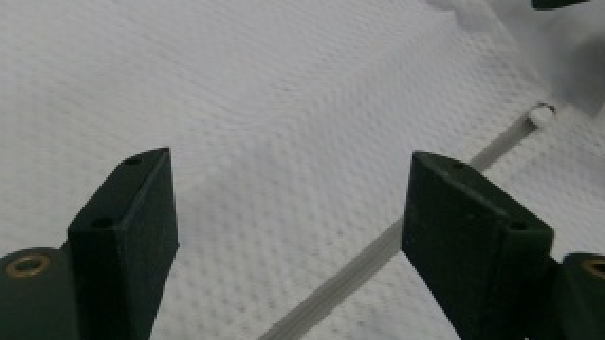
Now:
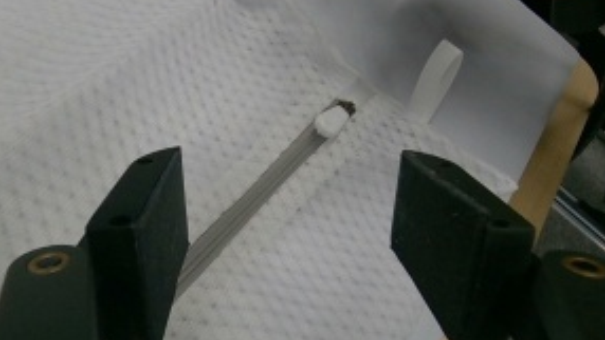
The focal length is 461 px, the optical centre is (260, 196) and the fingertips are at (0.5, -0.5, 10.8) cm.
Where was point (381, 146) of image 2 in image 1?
[578, 141]
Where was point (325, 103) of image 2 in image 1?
[532, 104]
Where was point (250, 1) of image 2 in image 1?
[470, 25]
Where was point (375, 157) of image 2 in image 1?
[573, 148]
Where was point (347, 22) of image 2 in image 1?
[540, 50]
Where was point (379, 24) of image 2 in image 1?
[560, 58]
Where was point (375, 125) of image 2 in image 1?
[572, 125]
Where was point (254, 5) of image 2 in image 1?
[473, 28]
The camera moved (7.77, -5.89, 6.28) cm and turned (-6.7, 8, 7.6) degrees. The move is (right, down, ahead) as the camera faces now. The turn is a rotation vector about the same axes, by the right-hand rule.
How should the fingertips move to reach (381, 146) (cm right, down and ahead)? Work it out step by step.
Same point in image 1: (578, 141)
Lens distortion: small
Without the rotation = (578, 141) rotated by (6.7, -8, -7.6) degrees = (485, 56)
Parallax in x = 485 - 381 = 104 px
Pixels from centre = 485 - 260 = 225 px
Depth = (focal length * move right - pixels from centre * move ahead) / parallax = (461 * 7.77 - 225 * 6.28) / 104 = (3581.97 - 1413) / 104 = 2168.97 / 104 = 20.9 cm
Right of the camera = (x - centre x) * depth / focal length = (381 - 260) * 20.9 / 461 = 5.5 cm
Down from the camera = (y - centre y) * depth / focal length = (146 - 196) * 20.9 / 461 = -2.3 cm
From the fingertips = (right, down, depth) - fingertips = (5.5, -2.3, 20.9) - (0.5, -0.5, 10.8) = (5.0, -1.8, 10.1) cm
Between the fingers? no
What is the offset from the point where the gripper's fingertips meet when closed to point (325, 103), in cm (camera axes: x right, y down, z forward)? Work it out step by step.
Same point in image 1: (532, 104)
Lens distortion: small
Without the rotation = (532, 104) rotated by (6.7, -8, -7.6) degrees = (442, 24)
Parallax in x = 442 - 325 = 117 px
Pixels from centre = 442 - 260 = 182 px
Depth = (focal length * move right - pixels from centre * move ahead) / parallax = (461 * 7.77 - 182 * 6.28) / 117 = (3581.97 - 1142.96) / 117 = 2439.01 / 117 = 20.8 cm
Right of the camera = (x - centre x) * depth / focal length = (325 - 260) * 20.8 / 461 = 2.9 cm
Down from the camera = (y - centre y) * depth / focal length = (103 - 196) * 20.8 / 461 = -4.2 cm
From the fingertips = (right, down, depth) - fingertips = (2.9, -4.2, 20.8) - (0.5, -0.5, 10.8) = (2.4, -3.7, 10.0) cm
Between the fingers? no
